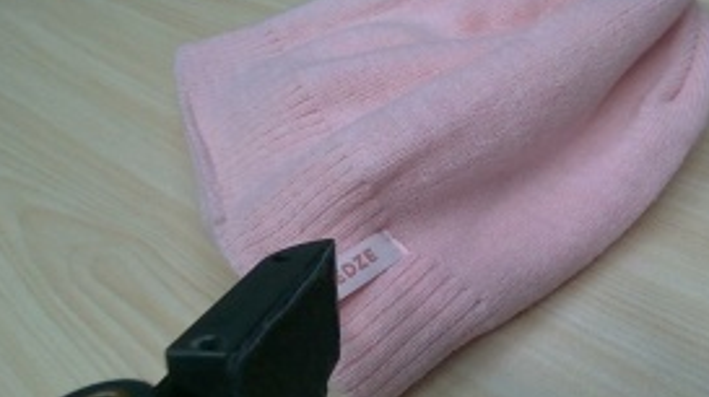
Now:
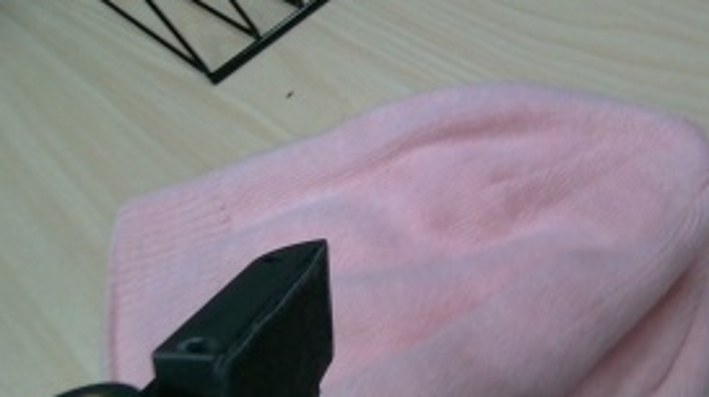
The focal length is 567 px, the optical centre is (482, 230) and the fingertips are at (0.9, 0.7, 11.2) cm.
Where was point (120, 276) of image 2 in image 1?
[190, 86]
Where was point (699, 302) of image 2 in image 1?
[698, 43]
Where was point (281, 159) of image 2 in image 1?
[326, 1]
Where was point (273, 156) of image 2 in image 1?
[318, 1]
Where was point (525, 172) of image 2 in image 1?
out of view
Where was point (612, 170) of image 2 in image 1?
out of view
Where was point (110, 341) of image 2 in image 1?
[191, 126]
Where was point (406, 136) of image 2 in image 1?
out of view
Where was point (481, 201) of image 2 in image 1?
[507, 5]
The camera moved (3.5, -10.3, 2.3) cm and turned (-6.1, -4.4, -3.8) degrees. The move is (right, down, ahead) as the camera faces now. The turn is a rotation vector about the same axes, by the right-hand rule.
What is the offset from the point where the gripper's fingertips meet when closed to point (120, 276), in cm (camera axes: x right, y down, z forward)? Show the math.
In image 1: (190, 86)
Lens distortion: small
With the camera's turn undone = (190, 86) rotated by (6.1, 4.4, 3.8) degrees = (246, 8)
Shift in y = 8 − 276 = -268 px
Pixels from centre = 8 − 230 = -222 px
Depth = (focal length × move down − pixels from centre × move ahead) / shift = (567 × (-10.3) − (-222) × 2.3) / (-268) = (-5840.1 − (-510.6)) / (-268) = -5329.5 / (-268) = 19.9 cm
Right of the camera = (x − centre x) × depth / focal length = (120 − 482) × 19.9 / 567 = -12.7 cm
Down from the camera = (y − centre y) × depth / focal length = (276 − 230) × 19.9 / 567 = 1.6 cm
From the fingertips = (right, down, depth) − fingertips = (-12.7, 1.6, 19.9) − (0.9, 0.7, 11.2) = (-13.6, 0.9, 8.7) cm
Would closing now pinch that exact spot? no
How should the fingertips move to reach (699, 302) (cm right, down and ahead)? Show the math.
In image 1: (698, 43)
Lens distortion: small
With the camera's turn undone = (698, 43) rotated by (6.1, 4.4, 3.8) degrees = (775, -17)
Shift in y = -17 − 302 = -319 px
Pixels from centre = -17 − 230 = -247 px
Depth = (focal length × move down − pixels from centre × move ahead) / shift = (567 × (-10.3) − (-247) × 2.3) / (-319) = (-5840.1 − (-568.1)) / (-319) = -5272 / (-319) = 16.5 cm
Right of the camera = (x − centre x) × depth / focal length = (699 − 482) × 16.5 / 567 = 6.3 cm
Down from the camera = (y − centre y) × depth / focal length = (302 − 230) × 16.5 / 567 = 2.1 cm
From the fingertips = (right, down, depth) − fingertips = (6.3, 2.1, 16.5) − (0.9, 0.7, 11.2) = (5.4, 1.4, 5.3) cm
Would closing now pinch that exact spot? no
